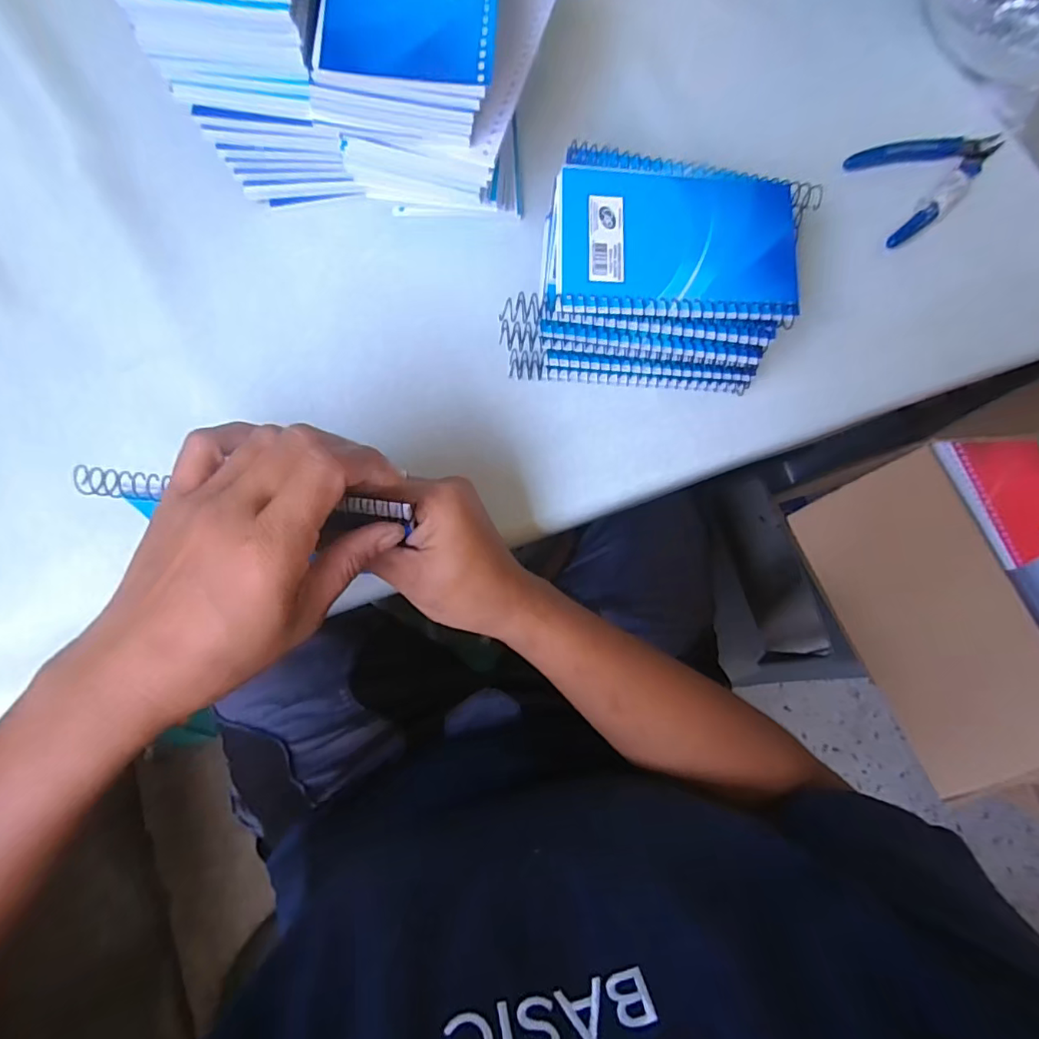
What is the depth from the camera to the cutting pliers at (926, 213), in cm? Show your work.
Edge pixels: (842, 167), (1003, 139)
Physical size across the view ≈ 11.4 cm
Size in the image = √((1003 - 842)² + (167 - 139)²) = 163 px
Focal length ≈ 530 px
Depth = focal length · physical size / size in the image = 530 · 11.4 / 163 = 37.1 cm
